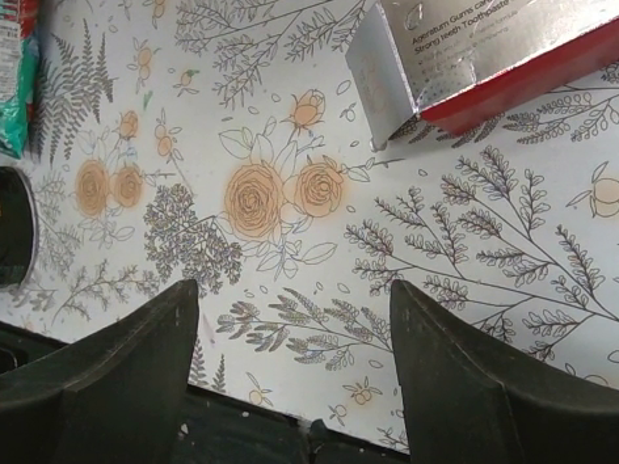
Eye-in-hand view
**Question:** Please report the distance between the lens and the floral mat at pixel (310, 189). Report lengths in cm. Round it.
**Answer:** It's roughly 25cm from the lens.

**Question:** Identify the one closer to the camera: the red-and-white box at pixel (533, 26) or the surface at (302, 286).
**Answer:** It looks like the red-and-white box at pixel (533, 26) is nearer.

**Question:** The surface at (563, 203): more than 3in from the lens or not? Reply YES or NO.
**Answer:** YES

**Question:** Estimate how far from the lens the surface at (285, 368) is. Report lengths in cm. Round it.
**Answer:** About 26cm from the camera.

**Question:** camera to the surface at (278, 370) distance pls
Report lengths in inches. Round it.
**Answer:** Somewhere near 10in.

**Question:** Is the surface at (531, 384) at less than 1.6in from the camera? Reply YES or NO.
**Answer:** NO

